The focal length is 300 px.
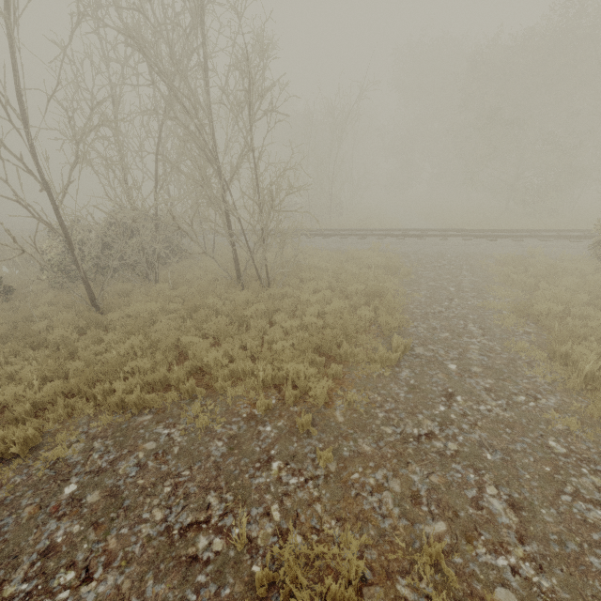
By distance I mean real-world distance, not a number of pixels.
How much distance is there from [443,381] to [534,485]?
7.29ft

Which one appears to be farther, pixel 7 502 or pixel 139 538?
pixel 7 502

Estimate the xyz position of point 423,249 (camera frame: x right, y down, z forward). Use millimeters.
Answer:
(5885, -2458, 14430)

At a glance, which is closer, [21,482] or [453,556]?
[453,556]

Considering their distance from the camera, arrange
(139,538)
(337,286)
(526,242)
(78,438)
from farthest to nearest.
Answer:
1. (526,242)
2. (337,286)
3. (78,438)
4. (139,538)

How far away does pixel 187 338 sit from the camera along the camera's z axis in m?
7.40

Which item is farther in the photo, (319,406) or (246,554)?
(319,406)

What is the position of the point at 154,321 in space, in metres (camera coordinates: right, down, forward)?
(-4.53, 0.65, 9.31)

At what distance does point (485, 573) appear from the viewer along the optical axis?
10.3 feet

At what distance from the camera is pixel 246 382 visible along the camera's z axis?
630cm

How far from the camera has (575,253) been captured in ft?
39.9

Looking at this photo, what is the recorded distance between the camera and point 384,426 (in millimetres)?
5059

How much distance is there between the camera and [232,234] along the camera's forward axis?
10.9 metres

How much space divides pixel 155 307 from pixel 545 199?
77.8ft

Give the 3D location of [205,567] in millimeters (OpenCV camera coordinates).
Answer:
(-1067, 2990, 3363)

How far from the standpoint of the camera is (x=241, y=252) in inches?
674

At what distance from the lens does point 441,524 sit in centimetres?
361

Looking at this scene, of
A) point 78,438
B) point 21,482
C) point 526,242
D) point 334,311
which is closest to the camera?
point 21,482

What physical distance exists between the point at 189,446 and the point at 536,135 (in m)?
29.1

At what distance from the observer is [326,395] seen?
559cm

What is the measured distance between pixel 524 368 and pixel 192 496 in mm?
6627

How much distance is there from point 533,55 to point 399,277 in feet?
59.5
